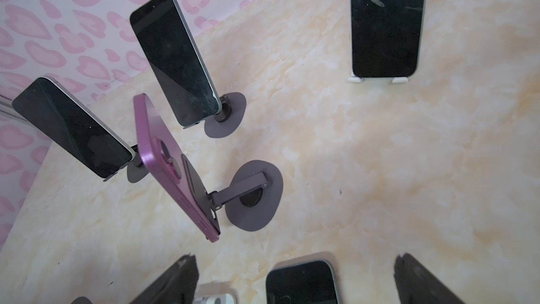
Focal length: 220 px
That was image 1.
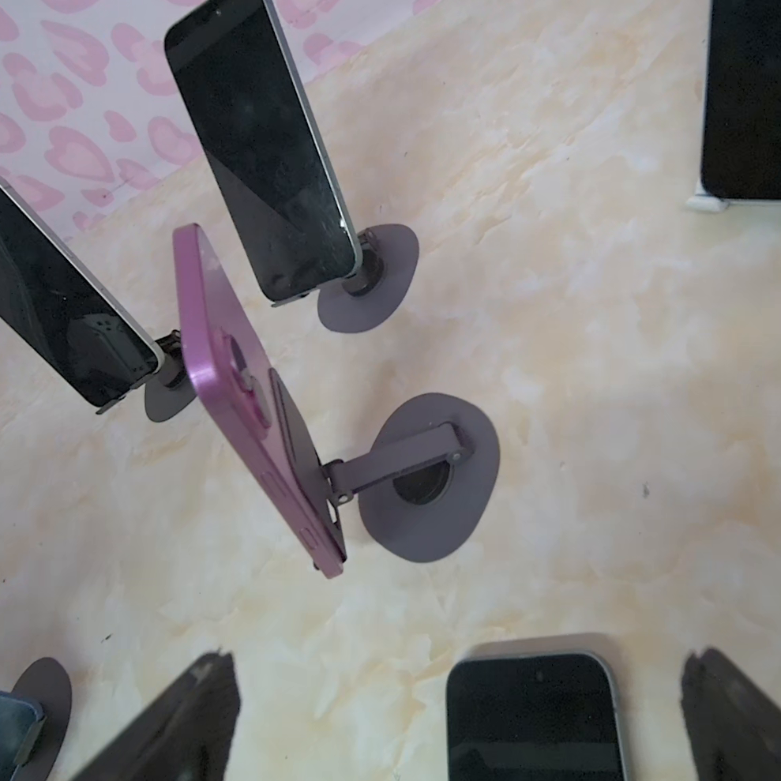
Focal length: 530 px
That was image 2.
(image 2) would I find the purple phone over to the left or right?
Left

